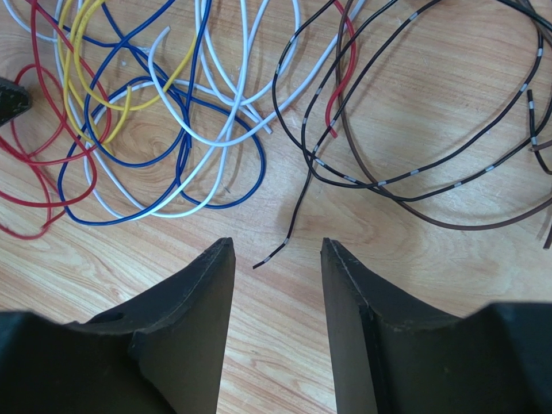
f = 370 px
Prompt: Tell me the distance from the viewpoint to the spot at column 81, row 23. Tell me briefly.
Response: 18.4 cm from the camera.

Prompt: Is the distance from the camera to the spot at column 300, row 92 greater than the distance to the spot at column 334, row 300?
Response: yes

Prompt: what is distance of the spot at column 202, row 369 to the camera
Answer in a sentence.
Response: The depth is 8.9 cm.

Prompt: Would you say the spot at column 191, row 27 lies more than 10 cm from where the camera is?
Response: yes

